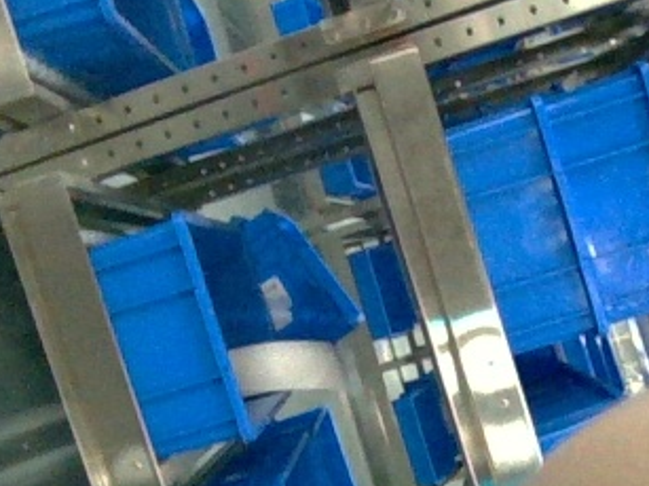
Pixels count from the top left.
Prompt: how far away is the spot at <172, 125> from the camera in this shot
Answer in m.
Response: About 1.36m.

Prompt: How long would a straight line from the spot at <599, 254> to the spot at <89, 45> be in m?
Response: About 0.81m.

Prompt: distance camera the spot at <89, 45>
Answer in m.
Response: About 1.35m.

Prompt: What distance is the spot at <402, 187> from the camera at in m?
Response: About 1.16m.

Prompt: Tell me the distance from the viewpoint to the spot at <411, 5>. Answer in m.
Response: About 1.27m.

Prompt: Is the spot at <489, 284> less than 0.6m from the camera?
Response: No.

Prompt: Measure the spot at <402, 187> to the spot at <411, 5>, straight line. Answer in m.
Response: About 0.29m.

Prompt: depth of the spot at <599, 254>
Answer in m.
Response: About 1.15m.

